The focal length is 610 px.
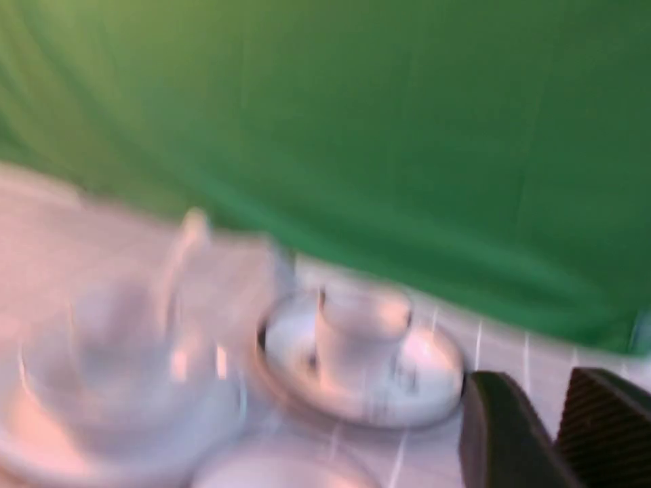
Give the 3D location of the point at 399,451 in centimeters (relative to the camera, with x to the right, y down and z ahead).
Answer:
(4.9, 14.0, 41.3)

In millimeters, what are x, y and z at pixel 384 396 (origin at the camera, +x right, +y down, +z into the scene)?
(44, 115, 460)

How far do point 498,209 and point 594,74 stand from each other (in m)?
0.157

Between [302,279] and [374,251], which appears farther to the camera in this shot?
[374,251]

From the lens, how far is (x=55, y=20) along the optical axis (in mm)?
764

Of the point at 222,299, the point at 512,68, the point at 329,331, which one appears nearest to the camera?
the point at 329,331

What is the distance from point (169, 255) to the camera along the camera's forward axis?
1.989ft

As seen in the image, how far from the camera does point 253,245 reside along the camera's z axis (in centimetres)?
65.3

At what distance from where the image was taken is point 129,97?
2.515 feet

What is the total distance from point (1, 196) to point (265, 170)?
288mm

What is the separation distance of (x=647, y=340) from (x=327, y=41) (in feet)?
1.472

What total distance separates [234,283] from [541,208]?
322 millimetres

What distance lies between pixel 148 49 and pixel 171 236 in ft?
0.804

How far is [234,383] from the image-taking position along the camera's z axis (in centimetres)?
43.0

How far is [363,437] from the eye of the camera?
41.8cm

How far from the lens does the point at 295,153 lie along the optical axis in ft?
2.348

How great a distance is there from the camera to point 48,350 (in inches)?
15.34

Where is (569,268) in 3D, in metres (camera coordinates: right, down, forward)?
(0.256, 0.026, 0.650)

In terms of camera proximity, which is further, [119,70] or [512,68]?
[119,70]

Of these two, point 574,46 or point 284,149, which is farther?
point 284,149

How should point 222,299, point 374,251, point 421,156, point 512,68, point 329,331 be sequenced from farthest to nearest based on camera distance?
point 374,251, point 421,156, point 512,68, point 222,299, point 329,331

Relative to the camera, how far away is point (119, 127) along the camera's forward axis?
0.785 metres

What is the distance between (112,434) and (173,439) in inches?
1.41
